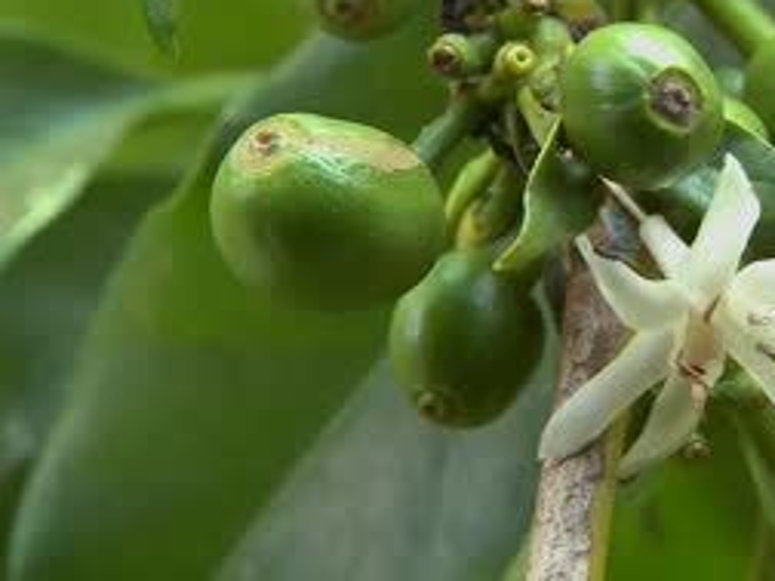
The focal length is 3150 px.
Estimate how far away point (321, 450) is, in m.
0.243
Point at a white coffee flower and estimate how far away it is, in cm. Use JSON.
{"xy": [724, 327], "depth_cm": 18.5}
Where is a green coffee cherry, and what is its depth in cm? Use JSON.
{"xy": [327, 213], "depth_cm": 18.1}
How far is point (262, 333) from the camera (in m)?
0.245
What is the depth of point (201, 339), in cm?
24.6
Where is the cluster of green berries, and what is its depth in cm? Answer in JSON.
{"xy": [588, 93], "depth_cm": 17.9}
